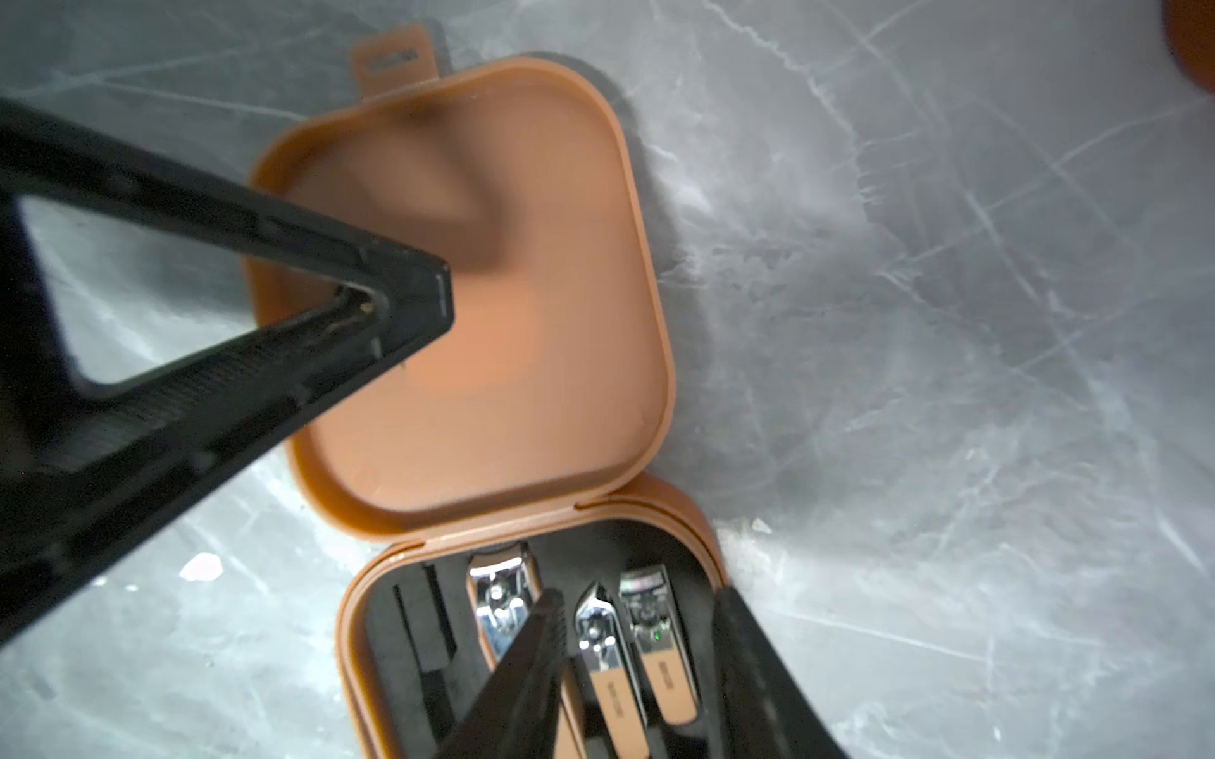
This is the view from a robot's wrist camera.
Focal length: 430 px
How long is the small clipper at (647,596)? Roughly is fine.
Around 43 mm long.
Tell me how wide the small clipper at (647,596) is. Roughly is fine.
13 mm
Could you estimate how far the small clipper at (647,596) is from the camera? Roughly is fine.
That's 113 mm.
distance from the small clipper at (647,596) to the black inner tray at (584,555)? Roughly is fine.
Roughly 20 mm.
